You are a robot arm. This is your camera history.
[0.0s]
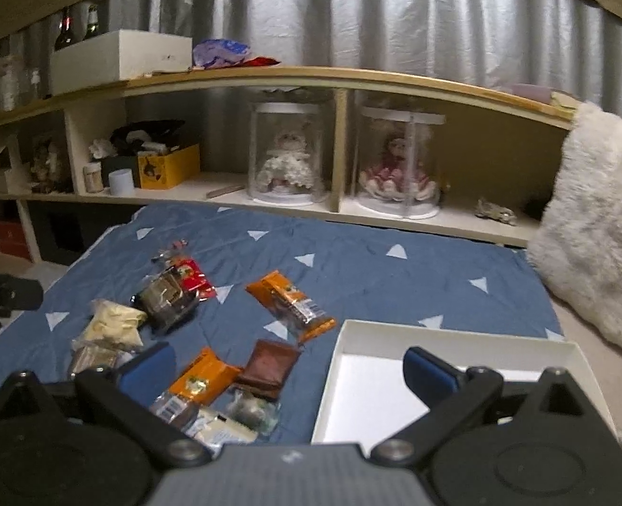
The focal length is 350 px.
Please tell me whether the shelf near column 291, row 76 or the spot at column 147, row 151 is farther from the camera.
The spot at column 147, row 151 lies farther out.
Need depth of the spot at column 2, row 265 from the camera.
38.3 in, roughly.
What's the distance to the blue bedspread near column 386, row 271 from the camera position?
Looks like 22.5 in.
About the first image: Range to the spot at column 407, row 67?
33.2 in, roughly.
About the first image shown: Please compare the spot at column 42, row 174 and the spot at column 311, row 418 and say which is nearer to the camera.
The spot at column 311, row 418 is closest.
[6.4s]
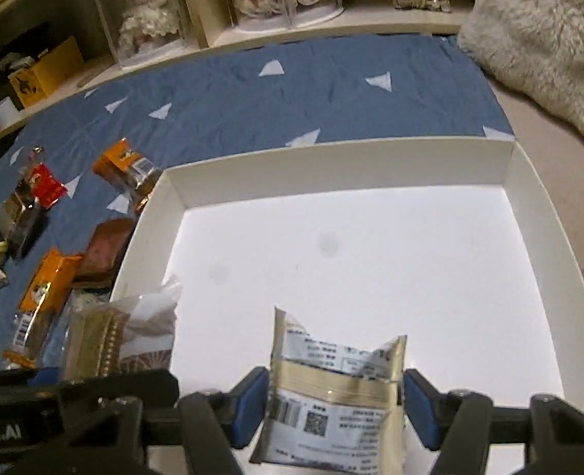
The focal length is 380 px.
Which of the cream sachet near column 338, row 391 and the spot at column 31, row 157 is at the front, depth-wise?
That would be the cream sachet near column 338, row 391.
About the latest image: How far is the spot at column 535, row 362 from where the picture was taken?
Depth: 8.3 in.
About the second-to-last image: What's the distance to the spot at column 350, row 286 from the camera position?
About 21.0 in from the camera.
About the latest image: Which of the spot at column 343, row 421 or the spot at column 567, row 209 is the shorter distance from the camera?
The closer one is the spot at column 343, row 421.
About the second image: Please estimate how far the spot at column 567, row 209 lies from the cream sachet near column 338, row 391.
About 12.7 in.
